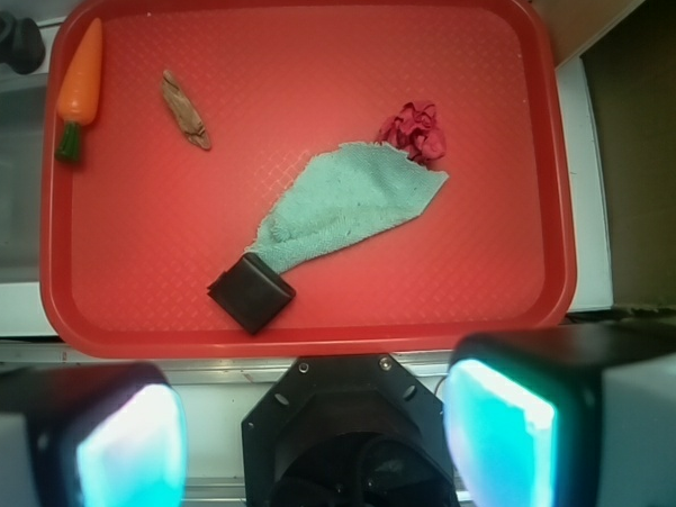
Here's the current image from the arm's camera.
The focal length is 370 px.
<question>Looking at this photo, what's the depth of the surface at [141, 311]? [cm] Tell me briefly.</question>
<answer>27.2 cm or so.</answer>
<question>what is distance of the surface at [549, 181] to the camera
[cm] Tell me briefly.</question>
<answer>The surface at [549, 181] sits about 30.0 cm away.</answer>
<question>What's the straight distance from the surface at [161, 286] over to the surface at [549, 181]? [cm] Tell me briefly.</question>
<answer>31.7 cm or so.</answer>
<question>Please determine how far apart the surface at [0, 144] and the surface at [176, 66] are. [cm] Tell me briefly.</question>
<answer>About 16.8 cm, straight-line.</answer>
<question>Using depth, how far is the surface at [413, 214] from the surface at [141, 311]? [cm] Tell me briefly.</question>
<answer>I'd say 22.2 cm.</answer>
<question>Please tell me the depth of the surface at [176, 66] as seen from the camera. [cm] Tell me briefly.</question>
<answer>It's about 28.9 cm away.</answer>
